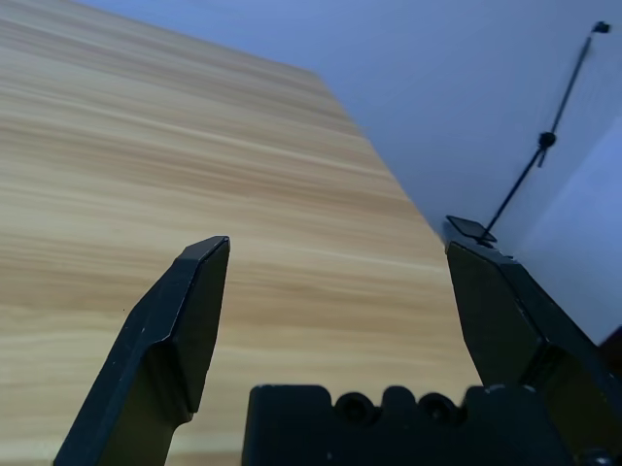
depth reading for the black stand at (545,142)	5 ft
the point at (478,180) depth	5 ft
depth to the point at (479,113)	5 ft
